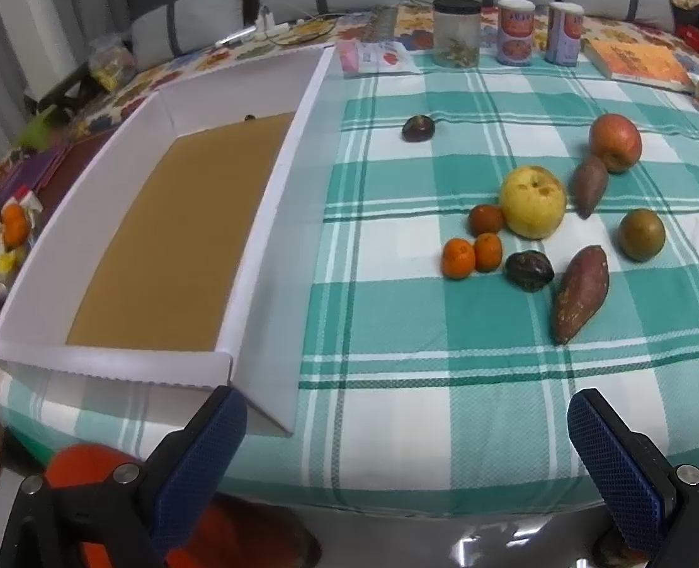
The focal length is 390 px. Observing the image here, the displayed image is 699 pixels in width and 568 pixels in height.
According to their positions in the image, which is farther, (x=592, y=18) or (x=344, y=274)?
(x=592, y=18)

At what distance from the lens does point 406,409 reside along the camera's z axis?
0.264 meters

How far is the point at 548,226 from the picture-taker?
30.8 centimetres

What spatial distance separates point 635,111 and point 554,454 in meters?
0.538

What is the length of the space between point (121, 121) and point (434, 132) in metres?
1.091

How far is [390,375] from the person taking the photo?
0.282 m

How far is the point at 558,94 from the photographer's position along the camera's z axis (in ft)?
1.592

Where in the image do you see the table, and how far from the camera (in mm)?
(473, 429), 244 mm

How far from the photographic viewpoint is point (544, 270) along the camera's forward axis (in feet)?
0.922

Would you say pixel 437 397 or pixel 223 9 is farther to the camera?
pixel 223 9

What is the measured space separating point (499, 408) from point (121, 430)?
1.049 ft

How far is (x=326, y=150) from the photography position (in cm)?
41.8

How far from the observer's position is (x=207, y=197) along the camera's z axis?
0.458 meters

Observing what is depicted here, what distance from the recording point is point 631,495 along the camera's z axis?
0.200 feet

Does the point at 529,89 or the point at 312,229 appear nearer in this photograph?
the point at 312,229

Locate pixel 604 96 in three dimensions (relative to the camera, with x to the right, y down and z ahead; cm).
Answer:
(39.9, -30.6, 47.2)

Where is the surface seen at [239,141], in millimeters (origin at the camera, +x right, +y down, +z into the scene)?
(-166, -206, 528)

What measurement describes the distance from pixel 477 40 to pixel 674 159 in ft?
1.251

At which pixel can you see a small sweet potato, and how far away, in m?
[590,184], 0.324 m
